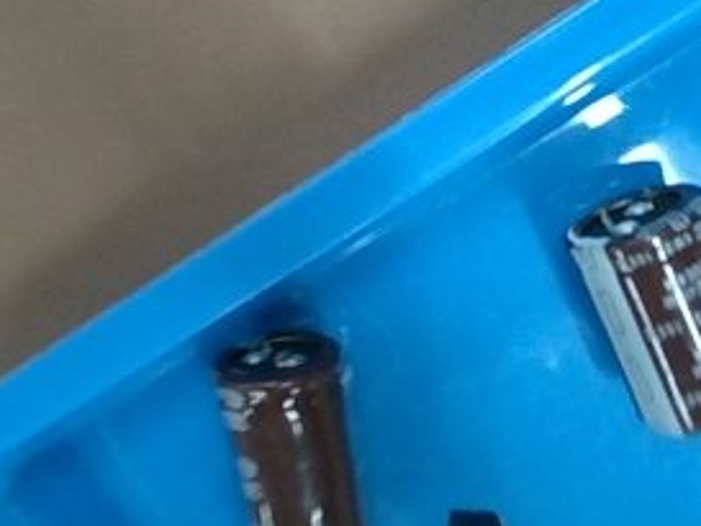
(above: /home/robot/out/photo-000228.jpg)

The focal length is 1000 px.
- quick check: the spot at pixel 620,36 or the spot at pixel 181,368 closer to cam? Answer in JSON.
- {"result": "spot at pixel 620,36"}
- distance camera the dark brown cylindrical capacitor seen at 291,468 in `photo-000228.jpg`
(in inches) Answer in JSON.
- {"result_in": 8.7}
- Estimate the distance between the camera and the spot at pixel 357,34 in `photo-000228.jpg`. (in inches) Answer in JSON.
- {"result_in": 8.8}
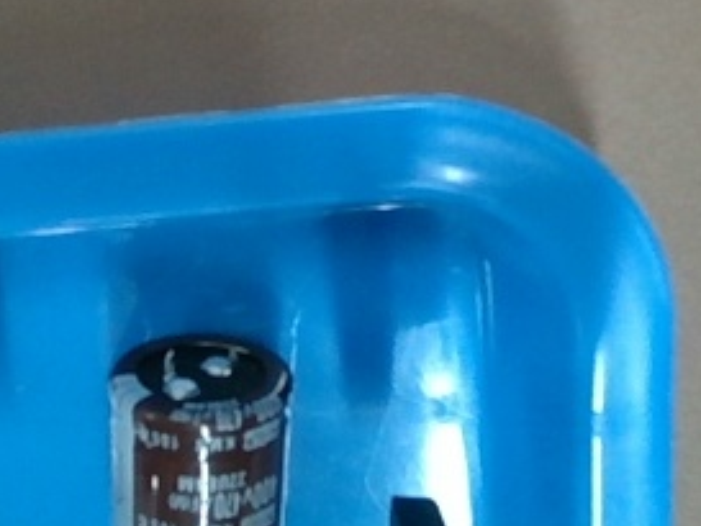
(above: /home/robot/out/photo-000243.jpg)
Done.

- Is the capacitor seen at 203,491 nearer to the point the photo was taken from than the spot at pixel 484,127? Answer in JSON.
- {"result": false}
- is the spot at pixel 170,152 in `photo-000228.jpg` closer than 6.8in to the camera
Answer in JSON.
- {"result": false}
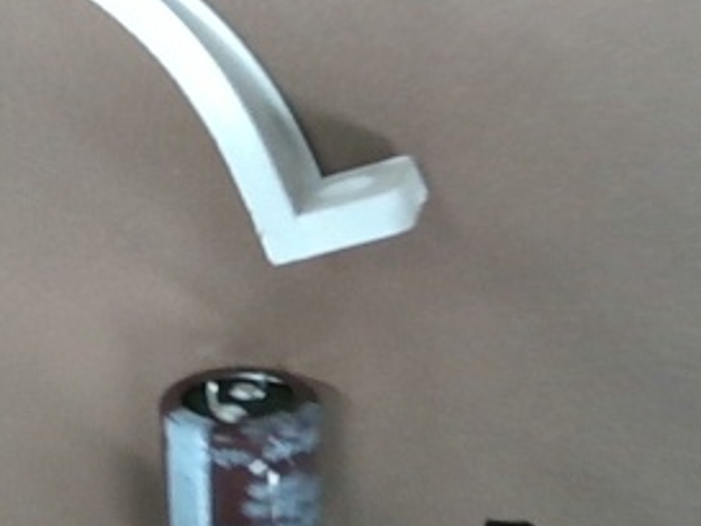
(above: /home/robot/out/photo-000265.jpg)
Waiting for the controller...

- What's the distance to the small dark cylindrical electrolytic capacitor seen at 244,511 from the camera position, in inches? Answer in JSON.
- {"result_in": 7.1}
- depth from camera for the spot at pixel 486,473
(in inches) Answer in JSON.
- {"result_in": 8.1}
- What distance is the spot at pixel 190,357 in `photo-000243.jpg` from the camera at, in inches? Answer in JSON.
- {"result_in": 6.6}
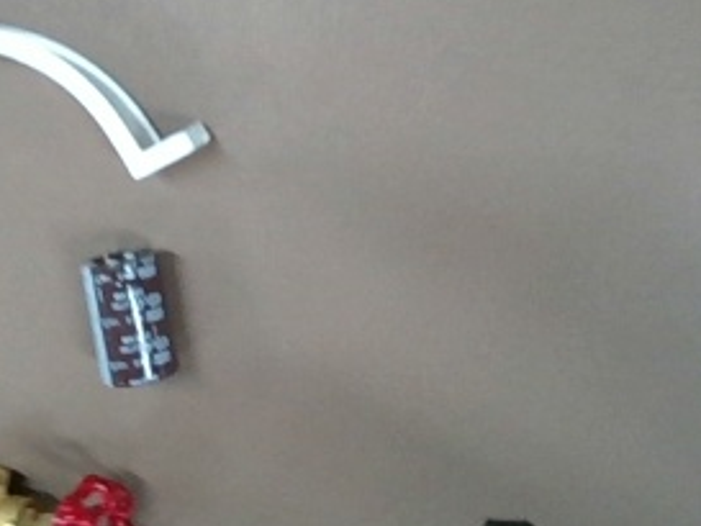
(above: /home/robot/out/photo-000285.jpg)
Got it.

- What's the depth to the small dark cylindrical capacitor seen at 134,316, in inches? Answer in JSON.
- {"result_in": 14.1}
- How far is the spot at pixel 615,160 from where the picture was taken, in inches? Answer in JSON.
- {"result_in": 14.4}
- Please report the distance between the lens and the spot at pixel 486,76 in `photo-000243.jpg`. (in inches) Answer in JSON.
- {"result_in": 6.5}
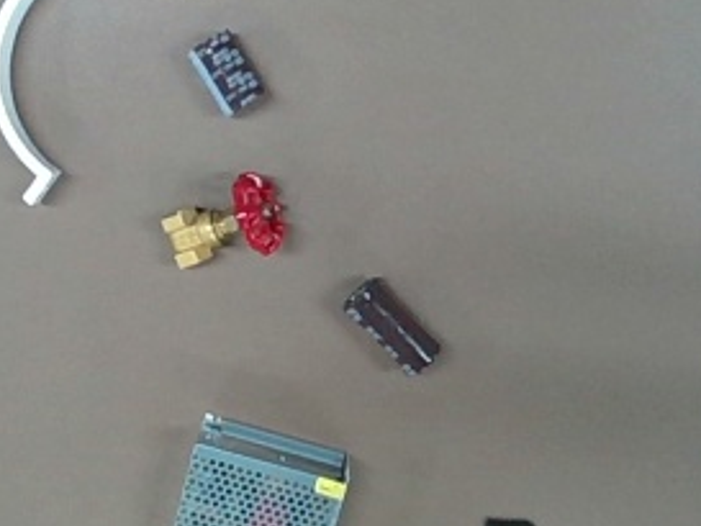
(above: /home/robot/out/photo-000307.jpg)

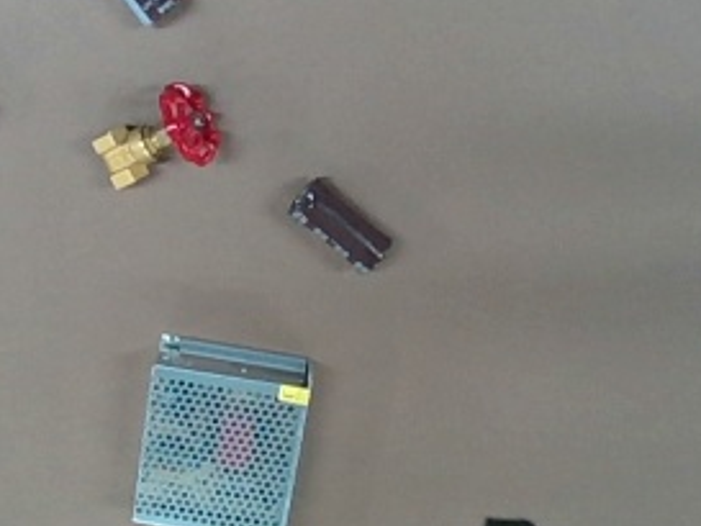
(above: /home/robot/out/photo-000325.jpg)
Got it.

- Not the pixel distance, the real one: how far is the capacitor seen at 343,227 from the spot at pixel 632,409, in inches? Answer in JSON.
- {"result_in": 9.1}
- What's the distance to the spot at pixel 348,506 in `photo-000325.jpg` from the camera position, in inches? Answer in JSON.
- {"result_in": 27.0}
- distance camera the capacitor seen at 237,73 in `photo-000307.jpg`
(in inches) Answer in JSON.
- {"result_in": 23.7}
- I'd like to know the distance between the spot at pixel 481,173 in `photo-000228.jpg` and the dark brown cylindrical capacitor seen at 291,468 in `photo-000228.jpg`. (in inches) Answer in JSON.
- {"result_in": 3.1}
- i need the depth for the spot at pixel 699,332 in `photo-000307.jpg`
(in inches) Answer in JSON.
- {"result_in": 26.0}
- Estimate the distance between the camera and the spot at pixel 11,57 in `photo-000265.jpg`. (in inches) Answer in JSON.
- {"result_in": 7.3}
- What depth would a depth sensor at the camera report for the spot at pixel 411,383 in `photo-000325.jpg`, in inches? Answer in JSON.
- {"result_in": 26.2}
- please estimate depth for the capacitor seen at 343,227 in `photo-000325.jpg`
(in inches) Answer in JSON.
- {"result_in": 24.0}
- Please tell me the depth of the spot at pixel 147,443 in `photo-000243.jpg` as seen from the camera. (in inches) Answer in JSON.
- {"result_in": 6.1}
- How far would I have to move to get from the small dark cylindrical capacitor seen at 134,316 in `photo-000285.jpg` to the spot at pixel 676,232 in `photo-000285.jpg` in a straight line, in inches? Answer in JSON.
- {"result_in": 7.8}
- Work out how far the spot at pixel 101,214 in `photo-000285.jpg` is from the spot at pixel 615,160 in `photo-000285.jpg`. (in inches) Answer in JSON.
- {"result_in": 7.5}
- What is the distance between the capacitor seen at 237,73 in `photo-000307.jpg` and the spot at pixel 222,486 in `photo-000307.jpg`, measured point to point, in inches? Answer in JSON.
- {"result_in": 10.2}
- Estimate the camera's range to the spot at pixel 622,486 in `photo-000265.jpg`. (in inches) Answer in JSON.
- {"result_in": 8.1}
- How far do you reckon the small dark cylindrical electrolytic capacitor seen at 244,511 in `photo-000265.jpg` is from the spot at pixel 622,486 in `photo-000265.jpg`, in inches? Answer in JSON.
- {"result_in": 3.0}
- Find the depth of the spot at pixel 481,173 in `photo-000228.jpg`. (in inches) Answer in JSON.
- {"result_in": 9.0}
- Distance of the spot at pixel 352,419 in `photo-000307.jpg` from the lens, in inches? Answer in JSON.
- {"result_in": 26.3}
